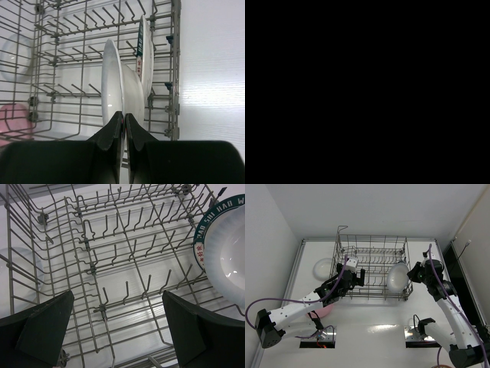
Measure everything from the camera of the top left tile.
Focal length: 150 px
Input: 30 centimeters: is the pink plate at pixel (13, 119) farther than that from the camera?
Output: yes
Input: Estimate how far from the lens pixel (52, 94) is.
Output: 47.5 centimeters
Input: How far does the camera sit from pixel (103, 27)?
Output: 41.8 centimeters
